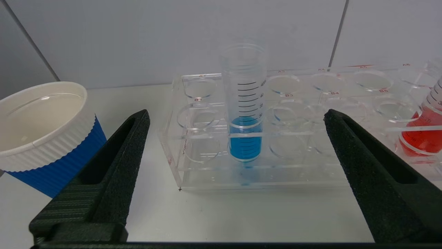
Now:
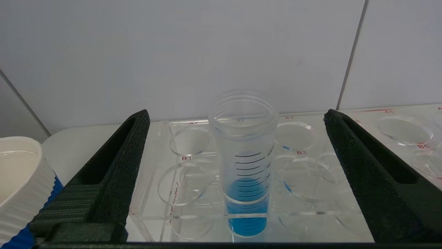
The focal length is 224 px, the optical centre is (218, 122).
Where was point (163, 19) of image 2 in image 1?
out of view
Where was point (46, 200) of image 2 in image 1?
[89, 130]
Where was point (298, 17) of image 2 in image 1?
out of view
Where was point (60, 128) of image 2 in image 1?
hidden
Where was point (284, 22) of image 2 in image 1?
out of view
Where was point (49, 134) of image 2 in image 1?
hidden
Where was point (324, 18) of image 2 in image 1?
out of view
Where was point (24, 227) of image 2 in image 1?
[76, 146]
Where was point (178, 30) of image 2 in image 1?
out of view
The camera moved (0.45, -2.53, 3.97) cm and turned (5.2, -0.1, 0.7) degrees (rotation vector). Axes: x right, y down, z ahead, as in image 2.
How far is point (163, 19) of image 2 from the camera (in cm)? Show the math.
Match in image 1: out of view, so can't triangulate
Depth: about 22.3 cm
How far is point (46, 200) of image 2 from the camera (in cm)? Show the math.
Match in image 1: (89, 130)
Lens distortion: small
Without the rotation = (89, 130) rotated by (-5.2, 0.1, -0.7) degrees = (89, 152)
Shift in y = 152 - 200 = -48 px
Pixels from centre = 152 - 122 = 30 px
Depth = (focal length * move down - pixels from centre * move ahead) / shift = (224 * (-2.53) - 30 * 3.97) / (-48) = (-566.72 - 119.1) / (-48) = -685.82 / (-48) = 14.3 cm
